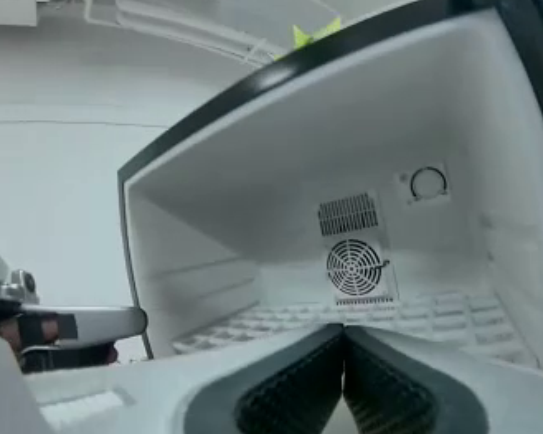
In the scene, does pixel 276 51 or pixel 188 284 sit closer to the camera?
pixel 188 284

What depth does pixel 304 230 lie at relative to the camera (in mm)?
386

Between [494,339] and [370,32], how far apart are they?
9.12 inches

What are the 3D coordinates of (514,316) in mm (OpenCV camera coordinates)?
(178, 82, 124)

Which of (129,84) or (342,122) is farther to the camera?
(129,84)

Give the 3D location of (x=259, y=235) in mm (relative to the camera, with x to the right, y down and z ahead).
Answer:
(-20, 31, 443)

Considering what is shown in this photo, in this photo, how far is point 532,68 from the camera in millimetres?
57

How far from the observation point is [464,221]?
9.35 inches

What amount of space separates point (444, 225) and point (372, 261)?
0.362 ft

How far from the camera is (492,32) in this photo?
0.07 m

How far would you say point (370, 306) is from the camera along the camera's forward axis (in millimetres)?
322

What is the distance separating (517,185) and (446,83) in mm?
80

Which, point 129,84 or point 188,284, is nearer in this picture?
point 188,284

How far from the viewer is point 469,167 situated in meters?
0.21

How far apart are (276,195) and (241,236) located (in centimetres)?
9.0

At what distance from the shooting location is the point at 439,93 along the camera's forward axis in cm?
13.3

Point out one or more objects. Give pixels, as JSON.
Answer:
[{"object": "shelf", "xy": [372, 319]}]

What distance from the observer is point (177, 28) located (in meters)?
1.82
